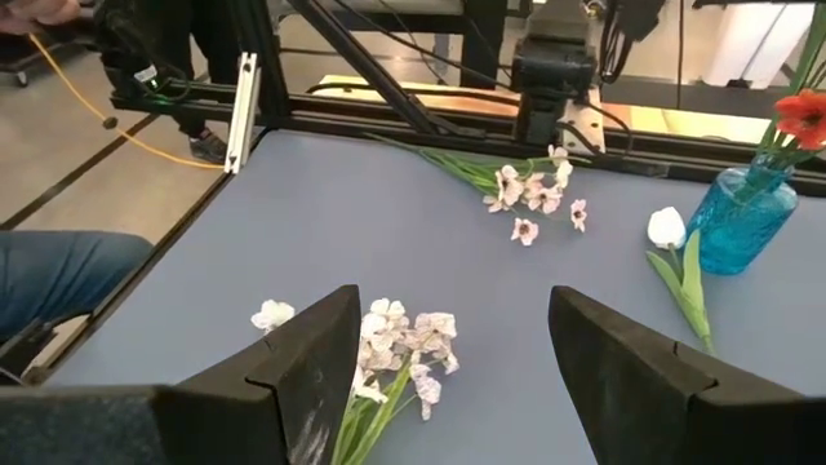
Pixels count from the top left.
Operator: If I push the blue vase from its left side, will it move toward the centre or away from the centre of the photo?
Robot: away from the centre
Operator: Would telling the robot to swing its gripper leftward in the camera frame send it away from it or toward it, with respect to the blue vase?
Robot: away from it
